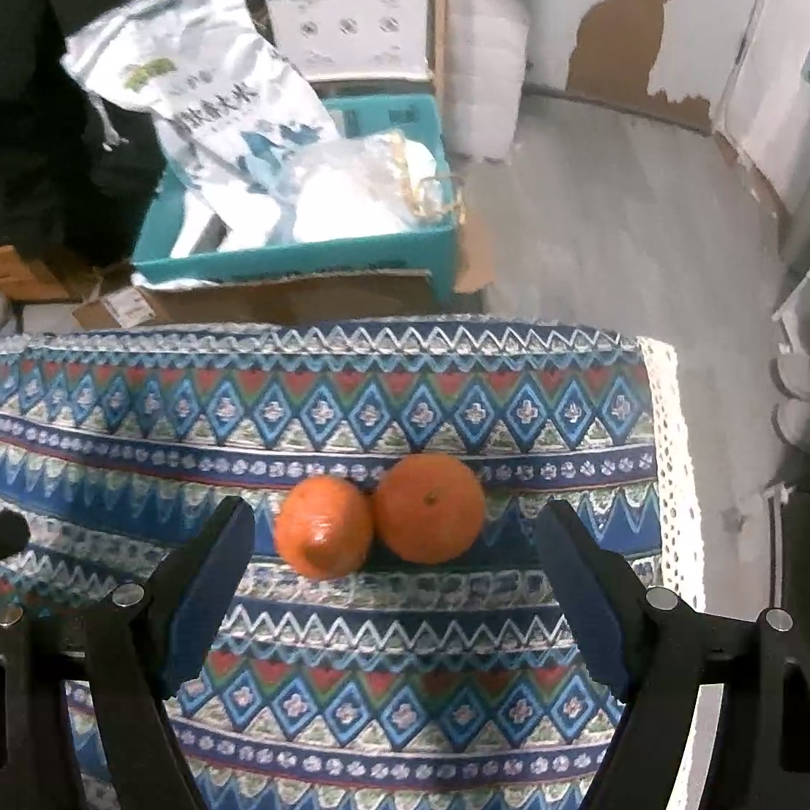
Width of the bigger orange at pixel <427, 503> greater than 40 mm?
Yes
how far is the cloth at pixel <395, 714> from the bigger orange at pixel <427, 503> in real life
About 145 mm
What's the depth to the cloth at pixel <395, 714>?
About 233 mm
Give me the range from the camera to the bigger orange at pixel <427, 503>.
About 243 mm
